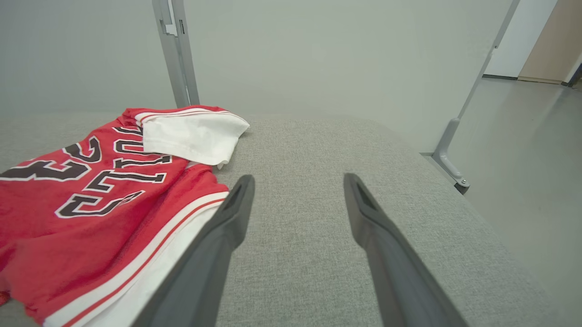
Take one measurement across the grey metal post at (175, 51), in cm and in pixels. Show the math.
Real size: about 7.1 cm
Opposite edges: (164, 54), (190, 49)
Apparent size = sqrt((190 - 164)^2 + (54 - 49)^2) = 26 px
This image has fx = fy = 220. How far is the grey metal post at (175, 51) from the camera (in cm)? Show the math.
Depth = focal length * real size / apparent size = 220 * 7.1 / 26 = 60.1 cm
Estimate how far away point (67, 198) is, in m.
0.19
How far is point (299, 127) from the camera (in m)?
0.41
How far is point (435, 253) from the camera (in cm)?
21.9
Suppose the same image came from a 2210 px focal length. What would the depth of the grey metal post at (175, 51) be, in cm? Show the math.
Depth = focal length * real size / apparent size = 2210 * 7.1 / 26 = 603.5 cm
